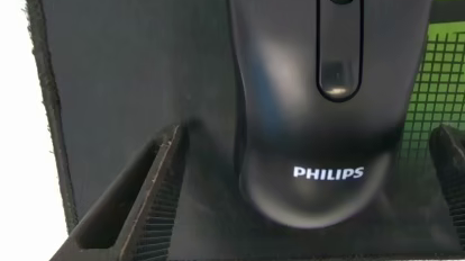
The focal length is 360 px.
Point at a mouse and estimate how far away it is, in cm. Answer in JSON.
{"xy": [328, 3], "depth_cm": 9.0}
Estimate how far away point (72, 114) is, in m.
0.12
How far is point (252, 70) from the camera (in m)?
0.10
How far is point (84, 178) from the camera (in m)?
0.13
